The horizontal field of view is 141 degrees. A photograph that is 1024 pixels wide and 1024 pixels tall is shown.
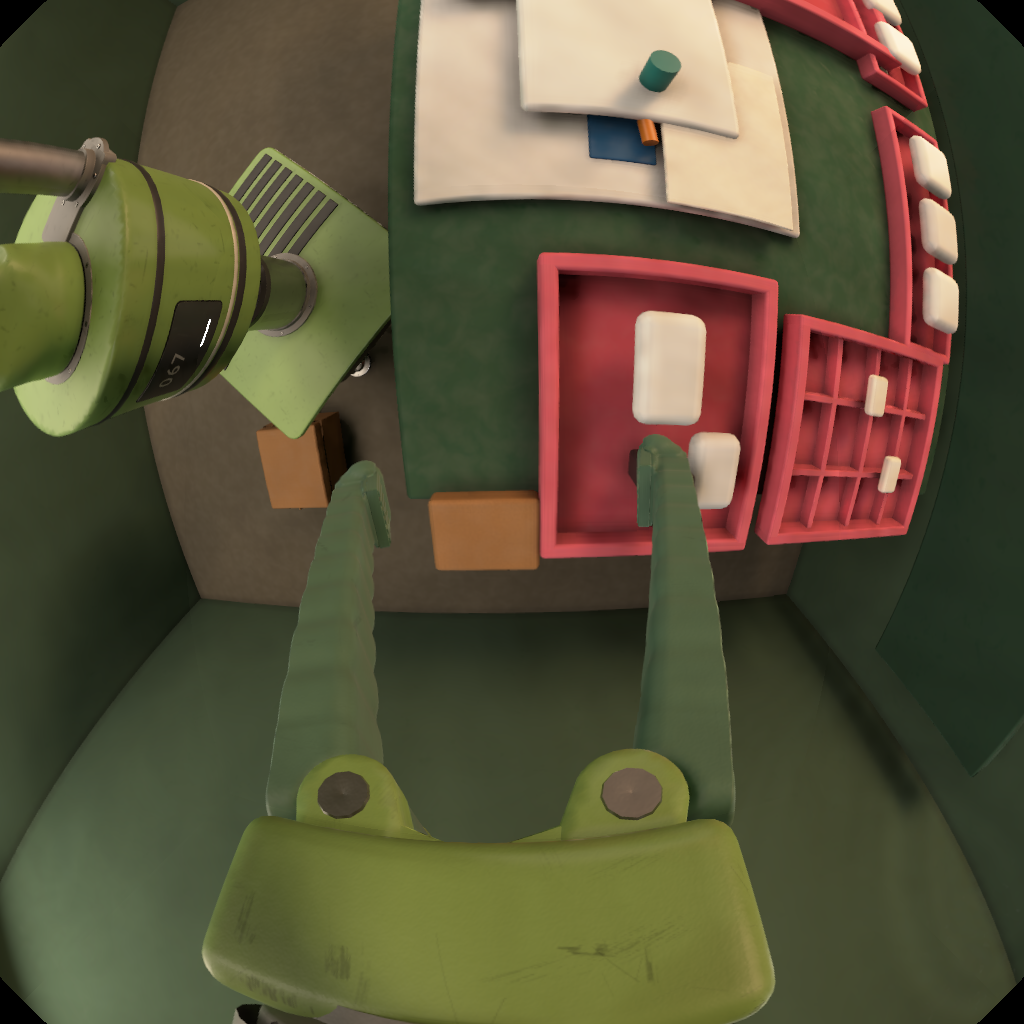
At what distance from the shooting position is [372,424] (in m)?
1.401

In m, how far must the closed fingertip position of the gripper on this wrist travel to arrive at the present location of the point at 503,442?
0.474

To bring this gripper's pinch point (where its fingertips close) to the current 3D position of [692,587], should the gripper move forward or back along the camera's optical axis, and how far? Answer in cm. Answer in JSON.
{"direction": "back", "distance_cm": 13.1}

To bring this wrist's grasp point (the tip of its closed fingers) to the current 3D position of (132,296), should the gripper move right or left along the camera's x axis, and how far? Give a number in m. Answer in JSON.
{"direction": "left", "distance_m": 0.361}

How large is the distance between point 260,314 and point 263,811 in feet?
4.145

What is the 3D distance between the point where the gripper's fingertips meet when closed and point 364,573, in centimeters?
10.8

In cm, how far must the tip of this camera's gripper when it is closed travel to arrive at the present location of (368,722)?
16.6

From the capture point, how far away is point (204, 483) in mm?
1489

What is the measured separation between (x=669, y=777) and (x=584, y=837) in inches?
0.64

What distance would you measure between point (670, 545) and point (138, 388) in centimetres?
54.5

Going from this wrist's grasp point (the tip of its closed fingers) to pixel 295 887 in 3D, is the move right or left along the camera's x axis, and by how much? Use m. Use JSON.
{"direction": "left", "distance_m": 0.026}

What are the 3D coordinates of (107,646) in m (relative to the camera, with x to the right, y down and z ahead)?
(-1.658, 0.551, 1.068)

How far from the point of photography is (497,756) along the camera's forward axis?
3.564ft

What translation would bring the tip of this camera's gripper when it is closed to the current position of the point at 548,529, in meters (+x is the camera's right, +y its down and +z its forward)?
(0.062, 0.048, 0.463)

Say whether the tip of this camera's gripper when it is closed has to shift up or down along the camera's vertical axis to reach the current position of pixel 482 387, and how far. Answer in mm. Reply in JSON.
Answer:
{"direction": "up", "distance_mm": 184}

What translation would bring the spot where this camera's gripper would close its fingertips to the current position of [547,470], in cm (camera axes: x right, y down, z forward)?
(5.7, -4.7, 42.0)

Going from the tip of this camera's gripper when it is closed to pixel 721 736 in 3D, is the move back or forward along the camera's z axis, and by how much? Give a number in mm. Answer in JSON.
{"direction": "back", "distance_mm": 173}

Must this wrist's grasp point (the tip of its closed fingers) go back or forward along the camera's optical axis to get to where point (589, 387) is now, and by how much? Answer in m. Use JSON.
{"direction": "forward", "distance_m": 0.411}

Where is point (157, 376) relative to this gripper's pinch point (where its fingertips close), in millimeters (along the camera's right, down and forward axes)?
(-416, -141, 114)

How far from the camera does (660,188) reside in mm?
492
